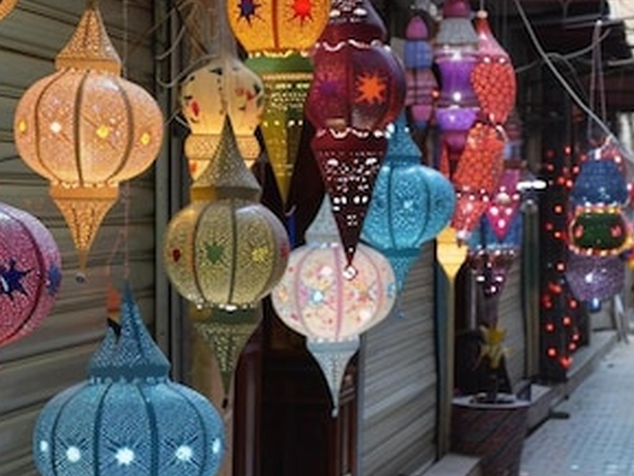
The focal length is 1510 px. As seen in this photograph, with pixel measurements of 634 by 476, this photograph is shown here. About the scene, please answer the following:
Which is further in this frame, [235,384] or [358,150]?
[235,384]

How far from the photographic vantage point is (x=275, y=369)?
10646 millimetres

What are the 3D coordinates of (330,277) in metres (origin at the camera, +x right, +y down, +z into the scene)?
(0.05, 0.15, 5.91)

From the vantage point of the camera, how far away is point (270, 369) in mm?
10660

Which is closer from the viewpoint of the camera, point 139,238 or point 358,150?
point 358,150

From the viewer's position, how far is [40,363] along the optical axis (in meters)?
5.91

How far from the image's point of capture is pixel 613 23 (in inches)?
675

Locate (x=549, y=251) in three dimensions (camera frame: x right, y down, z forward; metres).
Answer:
(3.60, 0.20, 23.56)

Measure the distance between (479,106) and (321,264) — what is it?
2376 millimetres

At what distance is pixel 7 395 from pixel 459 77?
340 cm

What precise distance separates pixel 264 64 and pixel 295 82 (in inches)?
4.8

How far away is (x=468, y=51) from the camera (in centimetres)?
801

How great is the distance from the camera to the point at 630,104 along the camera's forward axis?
29.0 metres

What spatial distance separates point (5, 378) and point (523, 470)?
37.2 ft

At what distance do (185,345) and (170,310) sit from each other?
26cm

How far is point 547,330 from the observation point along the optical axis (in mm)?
23166

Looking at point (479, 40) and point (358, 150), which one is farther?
point (479, 40)

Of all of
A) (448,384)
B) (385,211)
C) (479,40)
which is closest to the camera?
(385,211)

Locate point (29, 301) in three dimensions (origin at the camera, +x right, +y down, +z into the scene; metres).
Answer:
(-0.64, 0.14, 3.37)

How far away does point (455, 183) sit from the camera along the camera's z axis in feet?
28.4

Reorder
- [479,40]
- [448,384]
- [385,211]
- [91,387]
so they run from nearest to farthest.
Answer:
[91,387]
[385,211]
[479,40]
[448,384]

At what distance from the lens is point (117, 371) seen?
13.8ft

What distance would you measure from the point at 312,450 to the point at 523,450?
7055 millimetres
